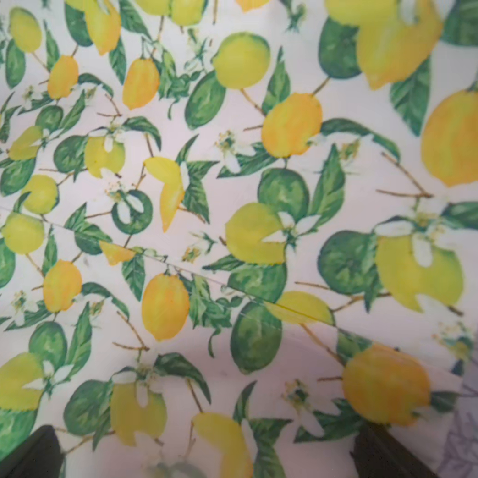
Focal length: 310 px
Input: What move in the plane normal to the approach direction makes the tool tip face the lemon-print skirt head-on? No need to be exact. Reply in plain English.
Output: Getting the TCP in line with the lemon-print skirt takes 0.01 meters to the left and 0.04 meters up.
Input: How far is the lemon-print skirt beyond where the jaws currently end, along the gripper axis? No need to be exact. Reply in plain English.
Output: Ignoring sideways offset, the lemon-print skirt is ahead of the fingertips along the approach axis by 0.06 meters.
